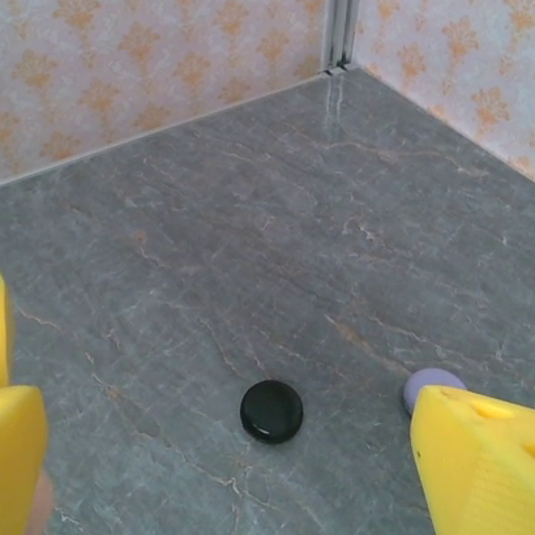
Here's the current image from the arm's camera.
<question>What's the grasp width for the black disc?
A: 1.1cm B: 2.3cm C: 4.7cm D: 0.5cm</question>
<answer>C: 4.7cm</answer>
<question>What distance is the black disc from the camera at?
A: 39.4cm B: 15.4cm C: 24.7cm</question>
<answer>A: 39.4cm</answer>
